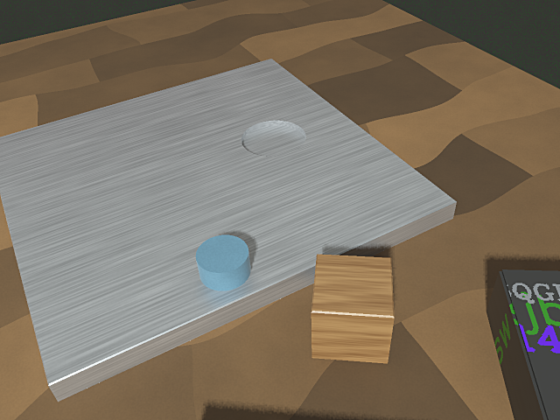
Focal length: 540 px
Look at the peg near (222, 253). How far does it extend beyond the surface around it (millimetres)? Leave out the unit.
11
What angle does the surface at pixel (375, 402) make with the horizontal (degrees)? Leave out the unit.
0
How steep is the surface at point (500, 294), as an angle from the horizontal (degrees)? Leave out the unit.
89
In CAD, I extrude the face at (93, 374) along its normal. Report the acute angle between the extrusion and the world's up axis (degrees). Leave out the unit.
90
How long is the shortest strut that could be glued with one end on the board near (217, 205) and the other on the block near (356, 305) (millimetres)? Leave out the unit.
9
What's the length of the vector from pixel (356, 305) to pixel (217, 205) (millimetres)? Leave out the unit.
103
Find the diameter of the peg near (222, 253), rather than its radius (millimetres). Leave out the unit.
23
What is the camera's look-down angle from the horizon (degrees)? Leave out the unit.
41
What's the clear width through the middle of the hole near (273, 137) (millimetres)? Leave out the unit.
38
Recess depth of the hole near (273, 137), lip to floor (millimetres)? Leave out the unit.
4
